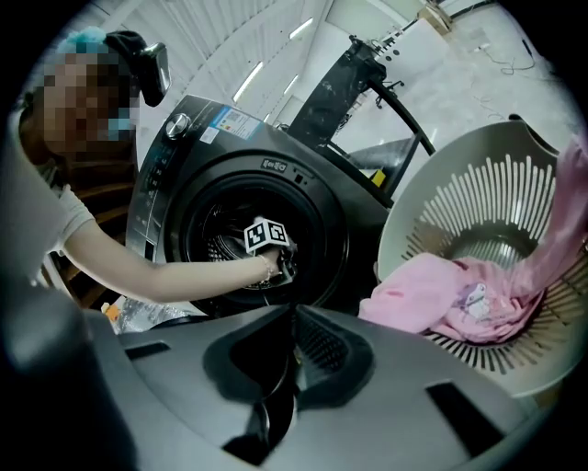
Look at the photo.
depth to the point at column 411, row 164:
20.8 inches
the washing machine @ column 230, row 175 distance from lens:
11.0 inches
measured distance the point at column 416, row 236 to the washing machine @ column 230, row 175:
16.6 inches
true distance the point at column 224, row 255 to the point at column 278, row 300:
18.4 inches
camera-to-point at column 278, row 300 distance:
16.6 inches
estimated depth of the point at column 224, row 255:
28.3 inches
the point at column 229, row 274-to-point at column 347, row 218 depth gap:
4.4 inches
lens-to-point at column 275, row 225 distance:
12.7 inches
